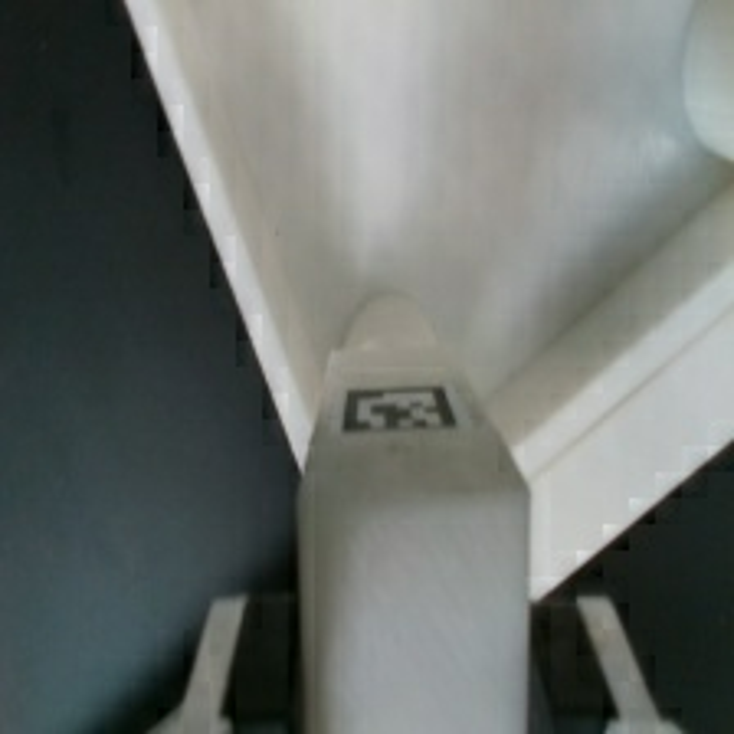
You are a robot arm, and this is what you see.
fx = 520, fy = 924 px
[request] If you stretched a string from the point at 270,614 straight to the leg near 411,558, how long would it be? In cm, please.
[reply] They're about 2.9 centimetres apart.
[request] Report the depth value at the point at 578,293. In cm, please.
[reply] Approximately 16.3 centimetres.
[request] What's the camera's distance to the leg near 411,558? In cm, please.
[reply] The depth is 6.4 centimetres.
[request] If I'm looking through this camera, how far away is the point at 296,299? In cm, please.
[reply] The camera is 16.3 centimetres from the point at 296,299.
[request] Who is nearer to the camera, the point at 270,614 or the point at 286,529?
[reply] The nearer one is the point at 270,614.
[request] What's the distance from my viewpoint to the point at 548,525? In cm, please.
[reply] About 14.9 centimetres.
